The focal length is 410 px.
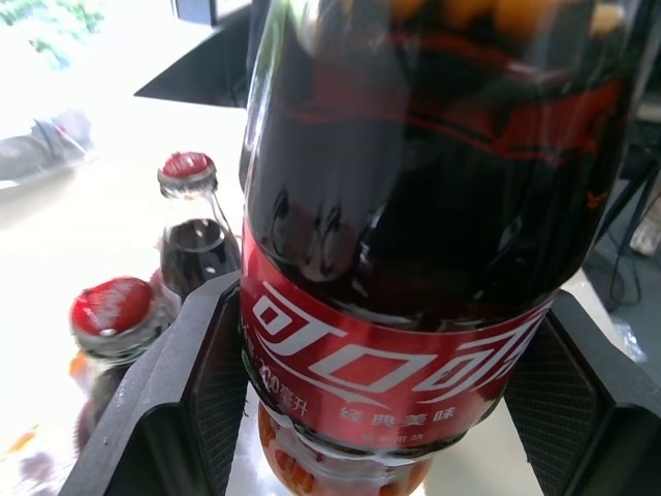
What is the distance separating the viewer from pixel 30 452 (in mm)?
167

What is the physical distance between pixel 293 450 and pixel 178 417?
0.033 metres

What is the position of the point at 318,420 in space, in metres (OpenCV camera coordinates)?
(-0.002, 0.027, 0.066)

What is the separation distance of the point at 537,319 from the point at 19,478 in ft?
0.659

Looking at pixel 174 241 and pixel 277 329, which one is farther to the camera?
pixel 174 241

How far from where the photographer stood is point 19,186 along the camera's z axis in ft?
1.371

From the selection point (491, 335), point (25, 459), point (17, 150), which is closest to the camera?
point (491, 335)

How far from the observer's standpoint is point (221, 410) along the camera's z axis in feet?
0.229

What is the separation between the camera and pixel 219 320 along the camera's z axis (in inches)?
2.81

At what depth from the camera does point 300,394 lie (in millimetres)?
65

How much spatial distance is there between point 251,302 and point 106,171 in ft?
1.525

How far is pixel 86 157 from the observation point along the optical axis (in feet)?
1.524

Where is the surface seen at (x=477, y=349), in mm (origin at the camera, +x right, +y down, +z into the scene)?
(21, 14, 57)

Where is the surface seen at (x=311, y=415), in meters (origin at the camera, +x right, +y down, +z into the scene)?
(-0.003, 0.027, 0.066)

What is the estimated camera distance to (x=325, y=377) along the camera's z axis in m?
0.060

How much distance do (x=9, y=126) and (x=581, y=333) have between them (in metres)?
0.505

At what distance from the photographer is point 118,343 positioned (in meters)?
0.130

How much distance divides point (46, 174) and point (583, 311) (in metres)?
0.515

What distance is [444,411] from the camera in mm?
63

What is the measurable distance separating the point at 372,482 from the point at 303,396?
3.2cm

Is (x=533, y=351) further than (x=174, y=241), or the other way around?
(x=174, y=241)

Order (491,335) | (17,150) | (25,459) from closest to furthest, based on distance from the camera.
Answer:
(491,335), (25,459), (17,150)

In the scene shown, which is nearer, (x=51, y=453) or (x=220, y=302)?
(x=220, y=302)
